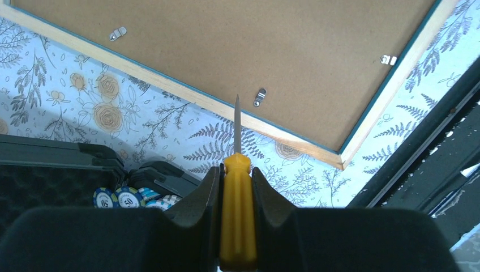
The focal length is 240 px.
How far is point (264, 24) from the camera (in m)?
0.253
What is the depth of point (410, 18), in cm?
24.3
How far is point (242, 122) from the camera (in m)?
0.288
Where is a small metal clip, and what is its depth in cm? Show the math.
Position in the image: (262, 93)
Edges: (255, 106), (264, 89)
Size in pixels = √((264 - 255)² + (106 - 89)²) = 19 px
Physical size ≈ 2.2 cm
Distance = focal length · physical size / size in pixels = 240 · 2.2 / 19 = 27.8 cm
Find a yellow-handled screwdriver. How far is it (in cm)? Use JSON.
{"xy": [237, 256], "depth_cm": 8.2}
